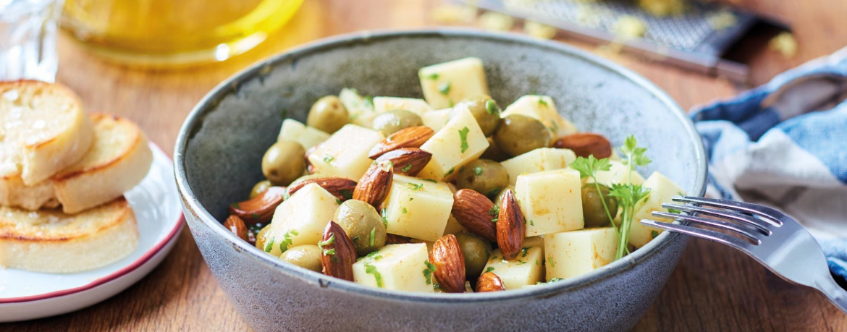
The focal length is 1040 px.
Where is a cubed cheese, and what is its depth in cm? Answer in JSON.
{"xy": [395, 268], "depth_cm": 28.0}
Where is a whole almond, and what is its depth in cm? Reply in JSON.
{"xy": [510, 227], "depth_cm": 30.2}
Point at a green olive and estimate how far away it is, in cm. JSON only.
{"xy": [362, 226], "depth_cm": 29.8}
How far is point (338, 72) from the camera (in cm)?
39.0
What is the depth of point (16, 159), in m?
0.342
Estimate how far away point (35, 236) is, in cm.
33.0
